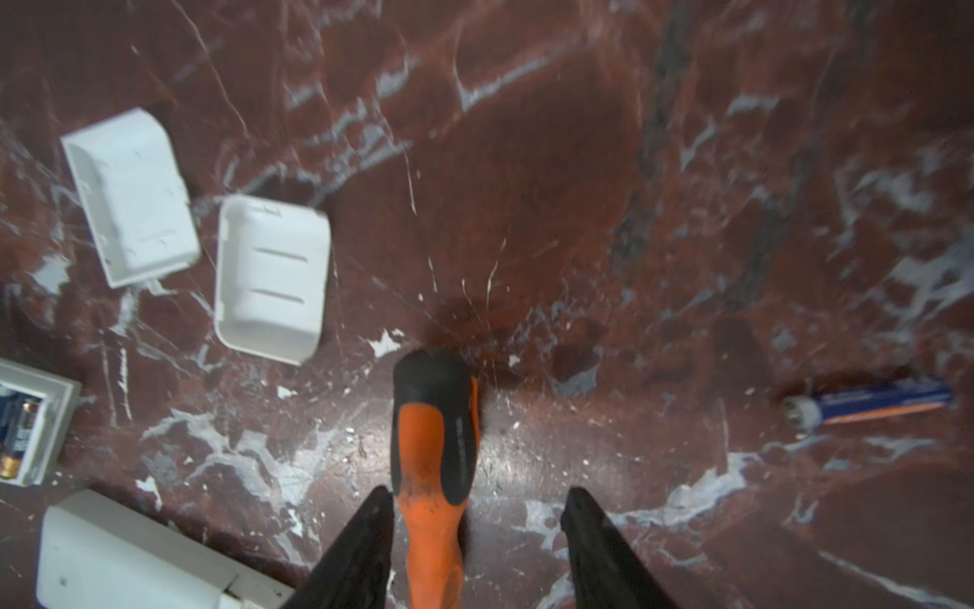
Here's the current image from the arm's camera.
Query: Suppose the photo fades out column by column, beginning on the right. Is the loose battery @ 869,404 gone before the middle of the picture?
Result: yes
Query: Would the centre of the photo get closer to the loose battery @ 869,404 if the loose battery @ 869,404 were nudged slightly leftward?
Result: yes
